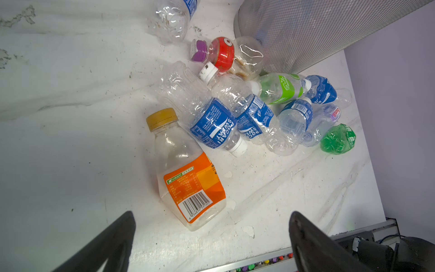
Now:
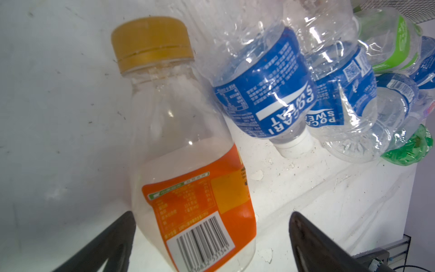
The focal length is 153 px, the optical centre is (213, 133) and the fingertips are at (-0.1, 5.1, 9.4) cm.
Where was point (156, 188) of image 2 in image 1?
[169, 176]
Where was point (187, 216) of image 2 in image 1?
[187, 192]
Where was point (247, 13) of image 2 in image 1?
[195, 100]
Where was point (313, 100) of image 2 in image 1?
[234, 124]
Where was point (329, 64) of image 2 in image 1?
[242, 106]
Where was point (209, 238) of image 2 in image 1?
[199, 200]
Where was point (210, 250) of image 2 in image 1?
[200, 204]
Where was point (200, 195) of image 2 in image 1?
[191, 182]
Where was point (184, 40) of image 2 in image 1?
[173, 114]
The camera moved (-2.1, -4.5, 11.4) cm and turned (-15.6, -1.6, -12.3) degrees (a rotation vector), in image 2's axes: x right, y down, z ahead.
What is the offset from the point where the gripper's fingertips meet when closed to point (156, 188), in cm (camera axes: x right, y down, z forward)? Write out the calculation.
In image 1: (169, 176)
Lens distortion: small
With the camera's turn undone = (169, 176) rotated by (15.6, 1.6, 12.3) degrees = (171, 124)
Shift in y = 124 - 188 = -64 px
Pixels from centre = 124 - 133 = -9 px
Depth = (focal length * move down - pixels from centre * move ahead) / shift = (153 * (-4.5) - (-9) * 11.4) / (-64) = (-688.5 - (-102.6)) / (-64) = -585.9 / (-64) = 9.2 cm
Right of the camera: about -3.4 cm
Down from the camera: about 3.1 cm
From the fingertips = (right, down, depth) - fingertips = (-3.4, 3.1, 9.2) - (-0.1, 5.1, 9.4) = (-3.3, -2.0, -0.2) cm
Between the fingers? no
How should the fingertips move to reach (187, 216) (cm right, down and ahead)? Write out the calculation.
In image 1: (187, 192)
Lens distortion: small
With the camera's turn undone = (187, 192) rotated by (15.6, 1.6, 12.3) degrees = (186, 142)
Shift in y = 142 - 216 = -74 px
Pixels from centre = 142 - 133 = 9 px
Depth = (focal length * move down - pixels from centre * move ahead) / shift = (153 * (-4.5) - 9 * 11.4) / (-74) = (-688.5 - 102.6) / (-74) = -791.1 / (-74) = 10.7 cm
Right of the camera: about -1.8 cm
Down from the camera: about 5.4 cm
From the fingertips = (right, down, depth) - fingertips = (-1.8, 5.4, 10.7) - (-0.1, 5.1, 9.4) = (-1.7, 0.3, 1.3) cm
Between the fingers? maybe
